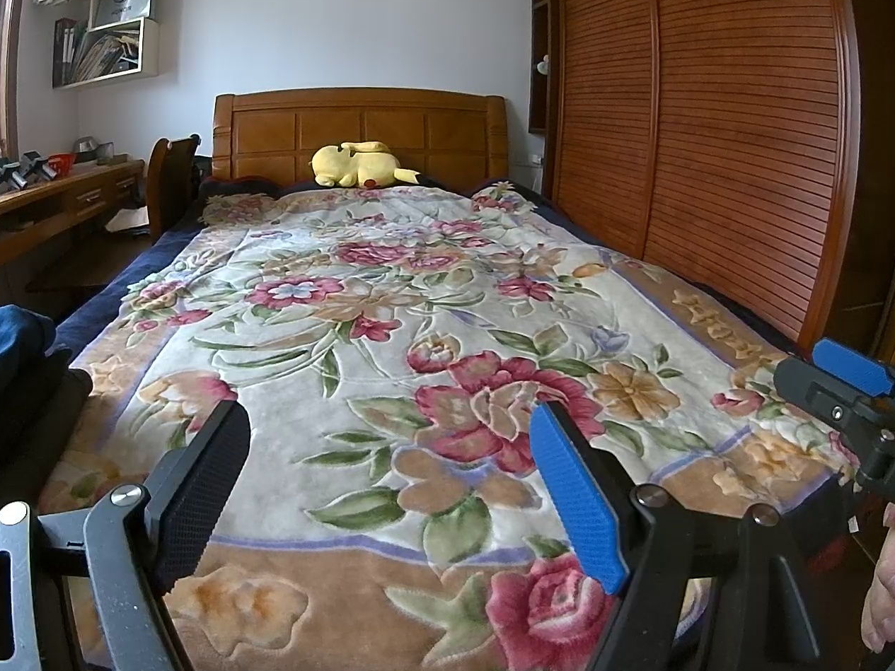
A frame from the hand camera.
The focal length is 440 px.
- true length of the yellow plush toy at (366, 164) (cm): 37.2
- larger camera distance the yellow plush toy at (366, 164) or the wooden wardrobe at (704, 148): yellow plush toy
